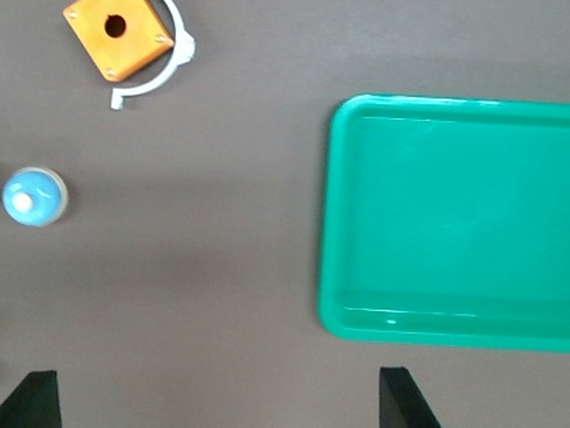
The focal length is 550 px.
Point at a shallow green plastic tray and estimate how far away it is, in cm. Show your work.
Pixel: (484, 221)
Endpoints: (481, 345), (494, 102)
Size in the image = sqrt((494 - 481)^2 + (345 - 102)^2) = 243 px
Real size ≈ 25.7 cm
Depth = focal length * real size / size in the image = 550 * 25.7 / 243 = 58.2 cm
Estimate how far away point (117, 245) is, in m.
0.605
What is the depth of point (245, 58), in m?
0.570
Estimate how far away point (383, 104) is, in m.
0.549
